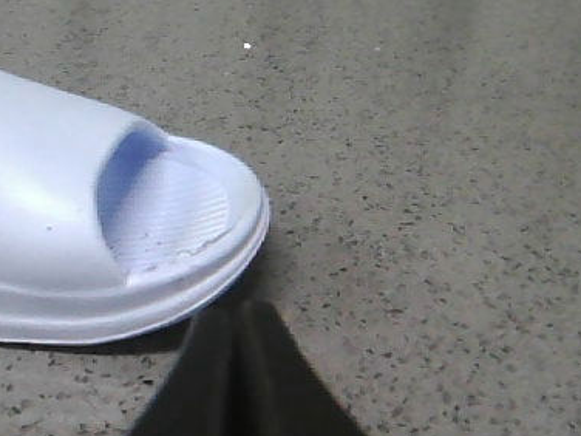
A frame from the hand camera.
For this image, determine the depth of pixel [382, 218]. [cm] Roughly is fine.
28
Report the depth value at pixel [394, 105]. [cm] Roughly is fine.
36
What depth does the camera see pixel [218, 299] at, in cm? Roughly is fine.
23
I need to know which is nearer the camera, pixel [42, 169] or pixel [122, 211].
pixel [42, 169]
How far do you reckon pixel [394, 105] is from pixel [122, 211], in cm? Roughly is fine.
17
